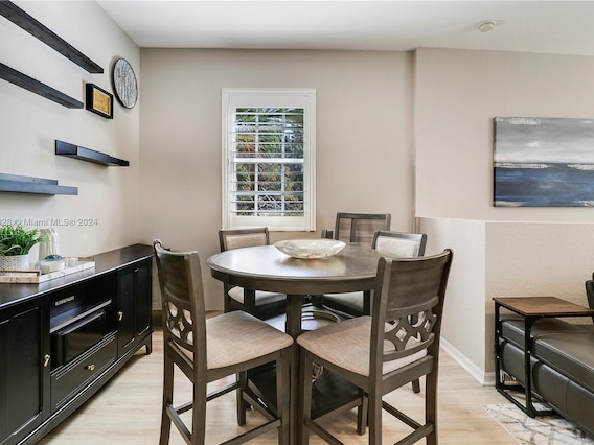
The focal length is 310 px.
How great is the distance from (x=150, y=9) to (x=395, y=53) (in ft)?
8.05

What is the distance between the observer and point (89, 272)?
1.85 m

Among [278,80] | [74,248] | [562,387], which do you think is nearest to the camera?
[562,387]

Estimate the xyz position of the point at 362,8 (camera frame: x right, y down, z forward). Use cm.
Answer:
(55, -181, 263)

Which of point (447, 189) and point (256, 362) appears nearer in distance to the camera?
point (256, 362)

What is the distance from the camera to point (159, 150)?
11.1ft

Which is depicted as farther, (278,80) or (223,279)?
(278,80)

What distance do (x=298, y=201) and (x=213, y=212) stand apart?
936mm

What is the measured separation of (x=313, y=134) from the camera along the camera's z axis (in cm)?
338

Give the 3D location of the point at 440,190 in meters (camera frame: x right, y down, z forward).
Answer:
(1.57, -0.35, 3.40)

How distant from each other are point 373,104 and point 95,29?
2663 mm

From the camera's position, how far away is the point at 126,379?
219 cm

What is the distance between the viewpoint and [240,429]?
1.69 meters

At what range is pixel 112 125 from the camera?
2.86m

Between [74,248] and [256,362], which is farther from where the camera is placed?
[74,248]

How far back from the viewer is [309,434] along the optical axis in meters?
1.55

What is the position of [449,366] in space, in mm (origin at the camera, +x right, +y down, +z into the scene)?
(1170, 1106, 2395)

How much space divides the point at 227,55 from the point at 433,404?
355 cm

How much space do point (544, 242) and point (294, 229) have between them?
2147mm

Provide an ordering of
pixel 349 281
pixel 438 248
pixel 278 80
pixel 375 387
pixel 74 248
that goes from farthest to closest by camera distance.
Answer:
pixel 278 80, pixel 438 248, pixel 74 248, pixel 349 281, pixel 375 387

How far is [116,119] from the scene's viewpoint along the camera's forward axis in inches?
115

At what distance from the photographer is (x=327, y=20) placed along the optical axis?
9.21 ft

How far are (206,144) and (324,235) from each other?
1637 mm
